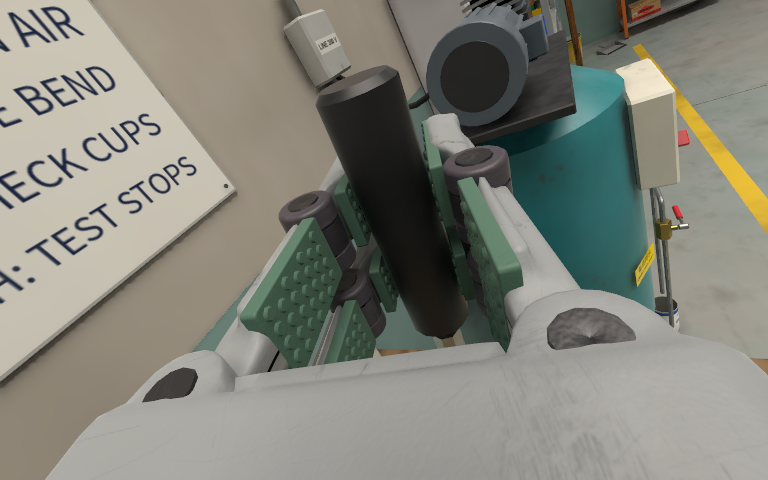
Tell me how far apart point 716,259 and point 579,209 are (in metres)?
1.240

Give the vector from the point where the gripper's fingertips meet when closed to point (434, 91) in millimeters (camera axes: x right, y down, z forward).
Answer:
(90, -281, 544)

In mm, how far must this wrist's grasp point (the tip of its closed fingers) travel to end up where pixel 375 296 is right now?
37

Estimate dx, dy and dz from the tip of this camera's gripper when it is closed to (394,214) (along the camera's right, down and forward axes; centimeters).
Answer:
(-0.7, 0.5, -3.4)

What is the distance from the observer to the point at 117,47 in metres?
0.475

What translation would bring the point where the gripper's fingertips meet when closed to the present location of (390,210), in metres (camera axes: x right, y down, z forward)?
(-0.008, 0.004, -0.035)

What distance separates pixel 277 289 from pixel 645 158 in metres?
0.969

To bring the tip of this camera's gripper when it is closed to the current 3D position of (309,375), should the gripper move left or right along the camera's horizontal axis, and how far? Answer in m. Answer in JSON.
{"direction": "left", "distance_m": 0.021}

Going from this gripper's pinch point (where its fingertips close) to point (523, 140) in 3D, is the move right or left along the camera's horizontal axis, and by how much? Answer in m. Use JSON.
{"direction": "right", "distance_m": 0.302}

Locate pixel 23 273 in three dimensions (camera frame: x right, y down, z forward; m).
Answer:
(-0.388, 0.036, 0.366)

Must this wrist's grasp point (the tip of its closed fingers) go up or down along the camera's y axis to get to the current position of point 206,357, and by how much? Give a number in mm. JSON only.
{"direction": "down", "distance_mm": 31}

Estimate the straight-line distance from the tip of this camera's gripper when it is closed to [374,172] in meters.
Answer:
0.043

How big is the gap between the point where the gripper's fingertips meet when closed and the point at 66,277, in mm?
465

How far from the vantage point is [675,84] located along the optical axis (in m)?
2.857

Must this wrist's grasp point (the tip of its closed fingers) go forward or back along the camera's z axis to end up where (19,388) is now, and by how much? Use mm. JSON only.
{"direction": "forward", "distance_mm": 226}

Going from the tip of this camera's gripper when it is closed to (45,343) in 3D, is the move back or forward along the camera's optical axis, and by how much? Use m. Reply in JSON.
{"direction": "forward", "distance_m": 0.243}

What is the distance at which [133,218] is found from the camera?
459mm

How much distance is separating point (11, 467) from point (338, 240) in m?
0.494

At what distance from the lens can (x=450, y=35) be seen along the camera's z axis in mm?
602

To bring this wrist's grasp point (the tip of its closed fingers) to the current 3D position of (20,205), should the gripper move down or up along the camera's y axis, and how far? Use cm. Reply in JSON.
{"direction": "up", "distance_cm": 2.5}
